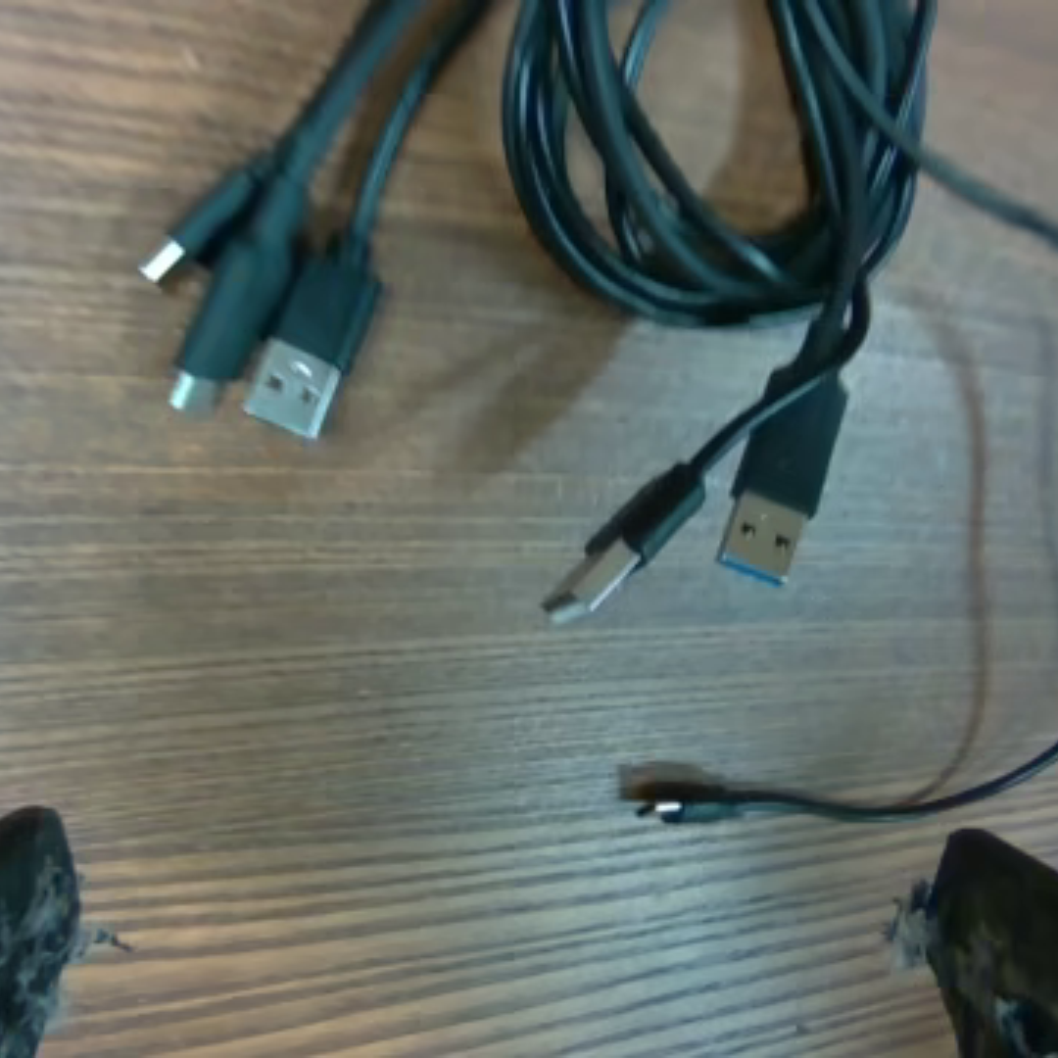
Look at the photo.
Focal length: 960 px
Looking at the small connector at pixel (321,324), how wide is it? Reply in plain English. Around 1.4 cm across.
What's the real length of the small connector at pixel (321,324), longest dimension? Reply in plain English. Somewhere around 3.2 cm.
